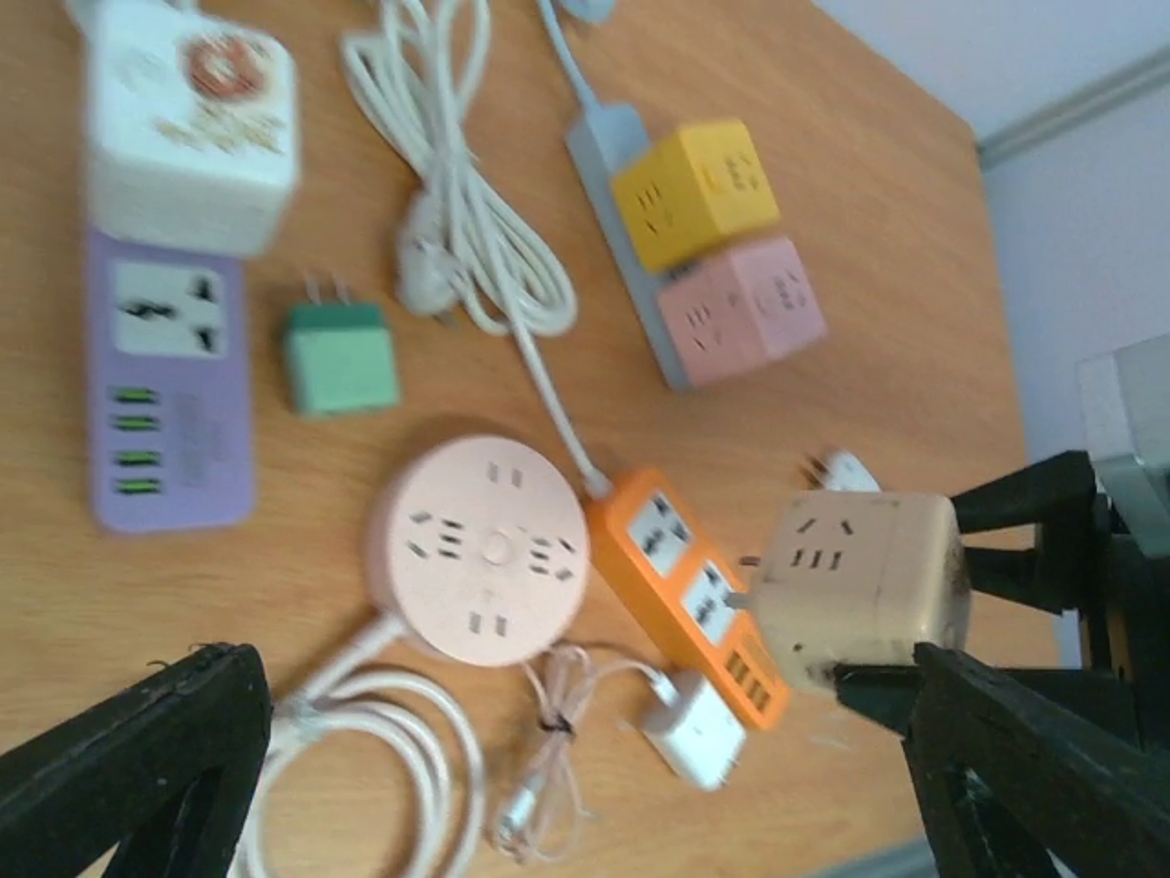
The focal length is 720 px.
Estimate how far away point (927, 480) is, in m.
0.603
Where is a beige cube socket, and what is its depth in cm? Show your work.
Pixel: (863, 580)
Edge pixels: (861, 492), (861, 663)
Apparent size = 663 − 492 = 171 px
Real size ≈ 5.7 cm
Distance = focal length × real size ÷ apparent size = 720 × 5.7 ÷ 171 = 24.0 cm
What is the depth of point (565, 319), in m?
0.378
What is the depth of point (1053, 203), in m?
0.799
